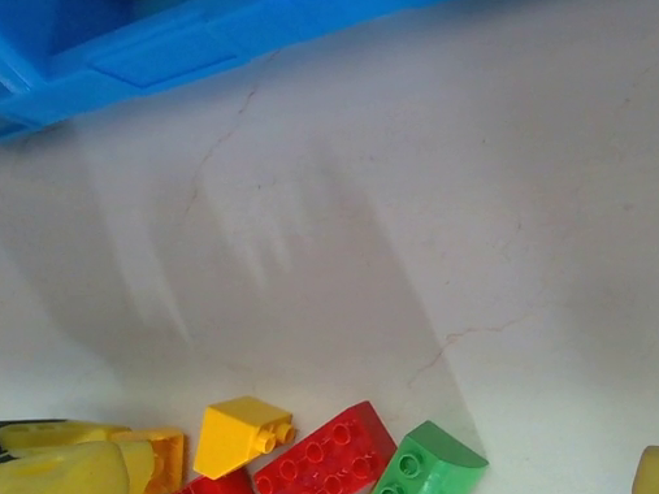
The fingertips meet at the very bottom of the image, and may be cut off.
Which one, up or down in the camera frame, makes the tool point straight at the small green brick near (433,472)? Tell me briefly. Move the hand down.
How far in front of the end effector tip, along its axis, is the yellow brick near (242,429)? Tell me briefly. Roughly 104 millimetres.
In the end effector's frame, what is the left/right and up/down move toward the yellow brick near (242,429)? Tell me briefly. You'd move 61 millimetres left and 86 millimetres down.
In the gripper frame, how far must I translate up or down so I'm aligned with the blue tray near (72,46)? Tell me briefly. Moving 66 millimetres up aligns it.
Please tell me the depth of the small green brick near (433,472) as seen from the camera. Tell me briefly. Maybe 194 millimetres.
